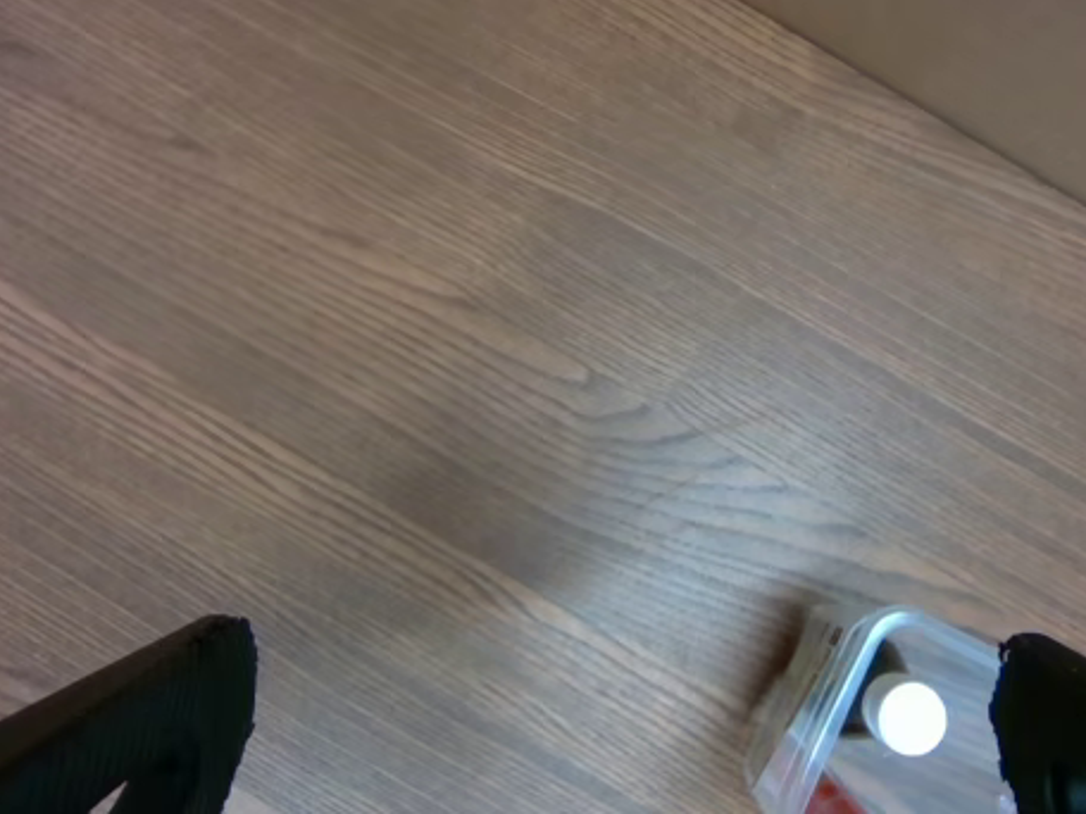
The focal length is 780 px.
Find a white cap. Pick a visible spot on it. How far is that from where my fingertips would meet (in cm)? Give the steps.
Where the fingertips would meet: at (615, 662), depth: about 9.5 cm
White cap: at (901, 705), depth: about 32.5 cm
Forward = object depth - fingertip depth = 32.5 - 9.5 = 23.0 cm
Right of the fingertips: about 11.8 cm
Down from the fingertips: about 10.0 cm
Total distance = sqrt(forward^2 + right^2 + down^2) = sqrt(23.0^2 + 11.8^2 + 10.0^2) = 27.7 cm
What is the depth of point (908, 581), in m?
0.448
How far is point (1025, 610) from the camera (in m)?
0.454
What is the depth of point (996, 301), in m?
0.480
